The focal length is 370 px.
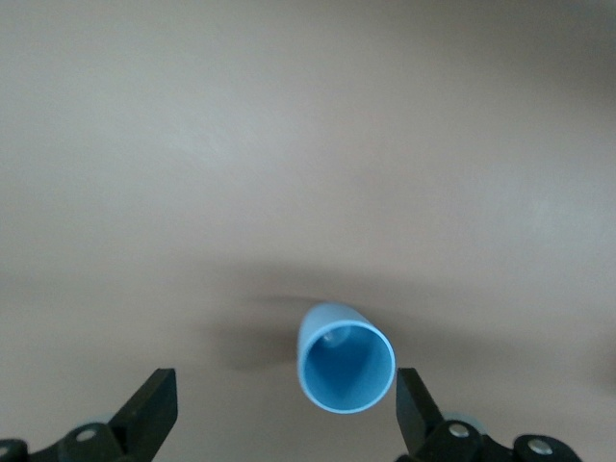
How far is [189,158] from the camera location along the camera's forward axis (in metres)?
0.365

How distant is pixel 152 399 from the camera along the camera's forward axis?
0.129 meters

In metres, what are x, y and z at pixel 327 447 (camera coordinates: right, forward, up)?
(0.019, 0.418, -0.239)

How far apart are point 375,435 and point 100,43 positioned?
19.39 inches

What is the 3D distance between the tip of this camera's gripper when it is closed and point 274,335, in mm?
233

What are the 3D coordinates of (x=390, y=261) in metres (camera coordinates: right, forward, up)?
(0.083, 0.392, -0.027)

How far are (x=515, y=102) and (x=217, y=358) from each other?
40.9 centimetres

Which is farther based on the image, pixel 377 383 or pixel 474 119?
pixel 474 119

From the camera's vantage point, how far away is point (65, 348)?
0.375 meters

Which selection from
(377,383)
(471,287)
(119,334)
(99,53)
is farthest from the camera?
(471,287)

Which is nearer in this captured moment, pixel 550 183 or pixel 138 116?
pixel 138 116

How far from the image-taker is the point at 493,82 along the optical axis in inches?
14.87

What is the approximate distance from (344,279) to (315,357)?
8.4 centimetres

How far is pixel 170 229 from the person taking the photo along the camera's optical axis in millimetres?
370

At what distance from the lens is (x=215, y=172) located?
36.9 cm

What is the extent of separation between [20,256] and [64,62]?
190 millimetres

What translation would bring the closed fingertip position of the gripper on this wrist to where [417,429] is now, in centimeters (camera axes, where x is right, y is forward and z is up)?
(4.4, -4.5, 0.0)

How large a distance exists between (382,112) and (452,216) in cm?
13.1

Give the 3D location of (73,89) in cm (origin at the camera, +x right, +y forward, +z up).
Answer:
(-22.4, 34.8, 13.8)

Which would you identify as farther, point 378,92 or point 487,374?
point 487,374

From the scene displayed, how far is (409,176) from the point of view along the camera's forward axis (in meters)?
0.384

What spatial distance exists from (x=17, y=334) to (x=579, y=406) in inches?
24.15

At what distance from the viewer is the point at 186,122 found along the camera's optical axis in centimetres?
36.1

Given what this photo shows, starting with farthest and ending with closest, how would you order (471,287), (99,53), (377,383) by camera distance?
(471,287), (99,53), (377,383)

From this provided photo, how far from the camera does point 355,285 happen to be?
15.47 inches

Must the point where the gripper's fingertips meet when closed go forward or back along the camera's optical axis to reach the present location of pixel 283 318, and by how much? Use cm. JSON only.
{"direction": "forward", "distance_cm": 22.6}

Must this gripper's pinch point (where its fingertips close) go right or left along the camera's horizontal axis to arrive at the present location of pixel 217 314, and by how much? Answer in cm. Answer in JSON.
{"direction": "left", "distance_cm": 8.6}
